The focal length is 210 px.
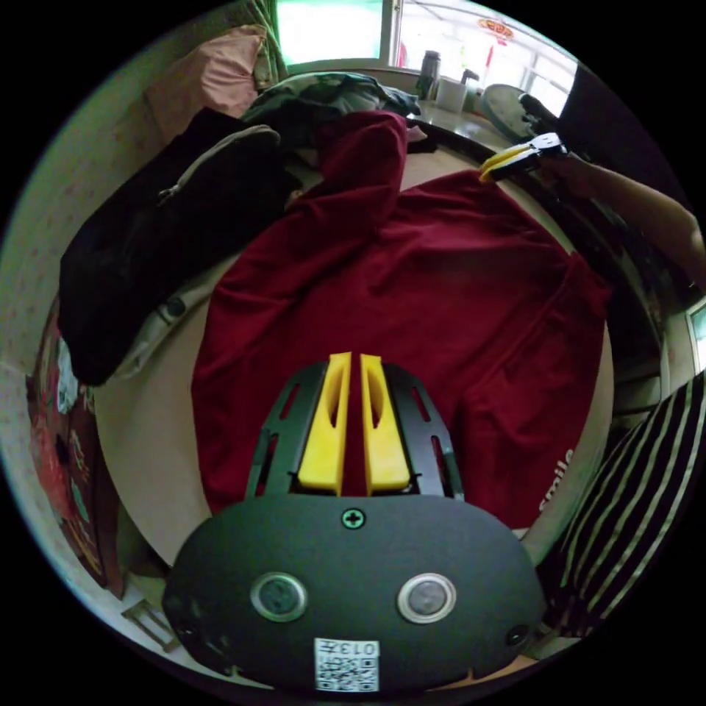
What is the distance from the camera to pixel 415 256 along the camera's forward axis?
252mm

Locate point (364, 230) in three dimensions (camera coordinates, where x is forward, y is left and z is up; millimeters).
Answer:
(246, -9, 169)

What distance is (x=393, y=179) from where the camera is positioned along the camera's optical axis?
229 millimetres

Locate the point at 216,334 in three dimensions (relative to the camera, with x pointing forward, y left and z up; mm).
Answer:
(193, 153, 25)

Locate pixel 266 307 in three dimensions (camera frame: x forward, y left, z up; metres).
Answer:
(0.213, 0.101, 0.056)

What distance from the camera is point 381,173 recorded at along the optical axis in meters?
0.217

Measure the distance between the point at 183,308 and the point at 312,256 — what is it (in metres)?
0.193

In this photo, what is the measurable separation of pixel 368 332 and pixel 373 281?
70 mm

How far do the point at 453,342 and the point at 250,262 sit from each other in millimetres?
260

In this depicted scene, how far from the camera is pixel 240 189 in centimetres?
18.8

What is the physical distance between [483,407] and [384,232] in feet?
0.857

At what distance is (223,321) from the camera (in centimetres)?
19.6

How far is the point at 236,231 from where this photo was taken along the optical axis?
221 millimetres

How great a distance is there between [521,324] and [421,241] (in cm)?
18.3

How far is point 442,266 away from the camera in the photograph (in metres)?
0.250

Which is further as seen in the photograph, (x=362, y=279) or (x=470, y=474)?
(x=362, y=279)

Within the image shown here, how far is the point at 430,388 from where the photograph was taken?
21.8 cm

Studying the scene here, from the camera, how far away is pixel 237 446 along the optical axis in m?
0.193

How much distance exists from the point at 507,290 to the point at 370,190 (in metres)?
0.238

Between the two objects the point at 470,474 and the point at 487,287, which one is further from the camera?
the point at 487,287
